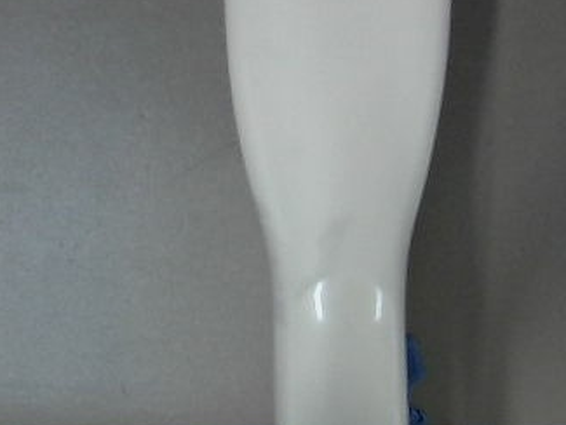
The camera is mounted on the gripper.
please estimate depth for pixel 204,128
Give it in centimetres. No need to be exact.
approximately 20cm

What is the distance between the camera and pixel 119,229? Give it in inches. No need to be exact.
approximately 8in

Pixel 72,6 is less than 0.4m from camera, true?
yes

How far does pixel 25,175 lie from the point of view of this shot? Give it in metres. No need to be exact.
approximately 0.20m

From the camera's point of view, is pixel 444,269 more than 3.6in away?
yes

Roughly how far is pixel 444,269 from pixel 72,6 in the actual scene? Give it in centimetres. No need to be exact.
approximately 11cm

